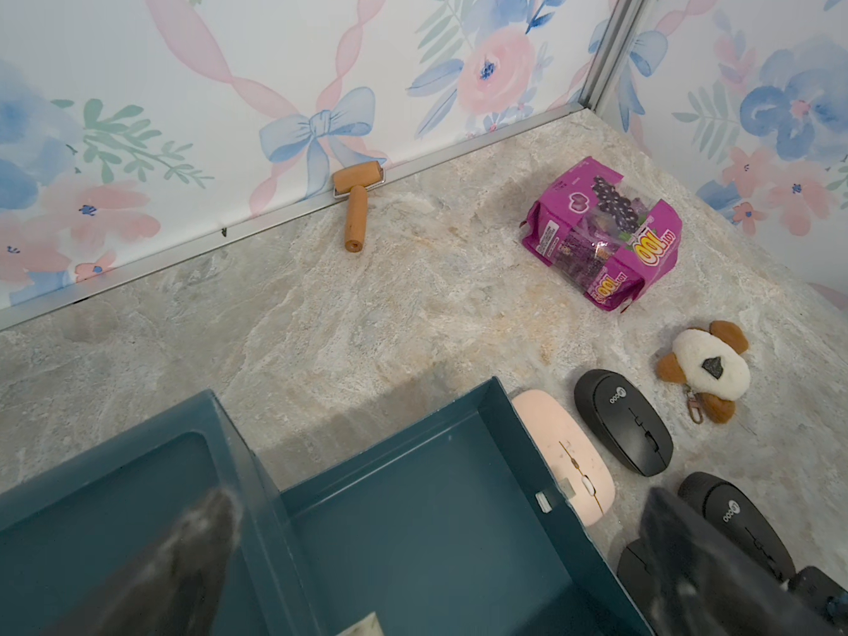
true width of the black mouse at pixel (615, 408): 2.2 inches.
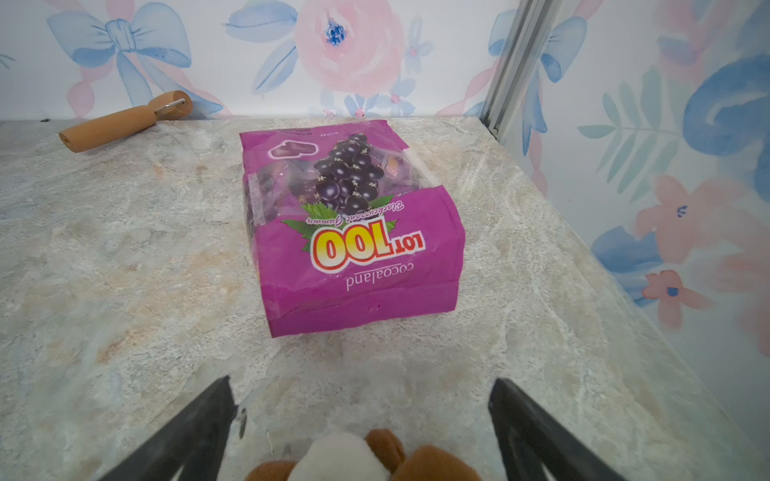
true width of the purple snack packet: 5.4 inches.
